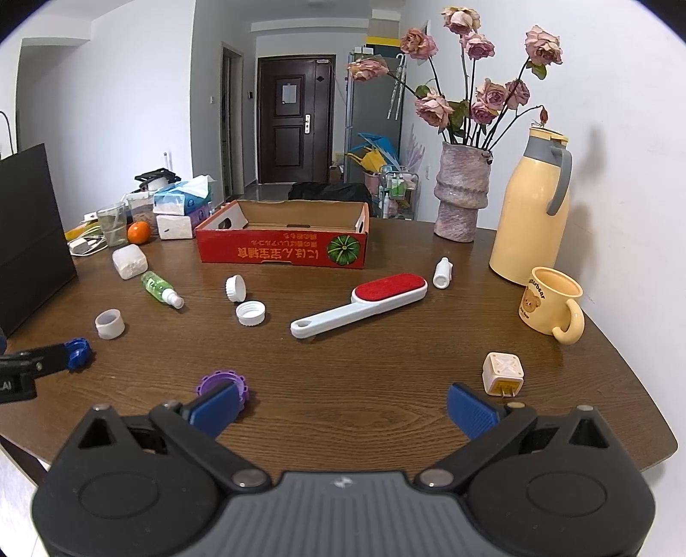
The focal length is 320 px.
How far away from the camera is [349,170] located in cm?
310.5

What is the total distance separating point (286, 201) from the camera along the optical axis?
2.448 feet

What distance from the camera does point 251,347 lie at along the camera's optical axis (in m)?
0.394

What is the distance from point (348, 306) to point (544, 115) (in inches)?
22.51

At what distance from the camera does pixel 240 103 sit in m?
3.458

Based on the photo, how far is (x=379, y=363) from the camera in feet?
1.245

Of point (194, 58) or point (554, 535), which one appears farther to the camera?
point (194, 58)

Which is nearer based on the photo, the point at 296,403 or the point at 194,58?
the point at 296,403

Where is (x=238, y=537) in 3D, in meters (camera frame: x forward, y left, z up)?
(0.039, 0.017, -0.036)

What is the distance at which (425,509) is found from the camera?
47 mm

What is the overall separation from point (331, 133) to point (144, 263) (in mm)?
4614

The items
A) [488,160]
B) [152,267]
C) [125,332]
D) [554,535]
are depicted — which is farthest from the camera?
[488,160]

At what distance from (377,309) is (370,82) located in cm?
308.9

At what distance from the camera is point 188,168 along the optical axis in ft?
8.413

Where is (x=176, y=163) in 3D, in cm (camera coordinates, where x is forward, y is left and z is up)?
(251.4, 161.1, 140.6)

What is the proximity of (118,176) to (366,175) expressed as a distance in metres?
2.582

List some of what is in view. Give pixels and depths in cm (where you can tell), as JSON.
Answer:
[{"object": "red cardboard box", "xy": [283, 251], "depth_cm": 57.3}, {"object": "yellow bear mug", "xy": [551, 305], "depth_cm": 41.2}, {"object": "cream plug adapter", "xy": [503, 373], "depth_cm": 32.1}, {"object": "small white bottle", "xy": [443, 272], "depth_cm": 54.0}, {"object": "purple cap", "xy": [209, 383]}, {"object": "yellow thermos", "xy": [530, 210], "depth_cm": 50.2}]

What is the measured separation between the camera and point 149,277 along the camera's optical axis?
47.7 centimetres
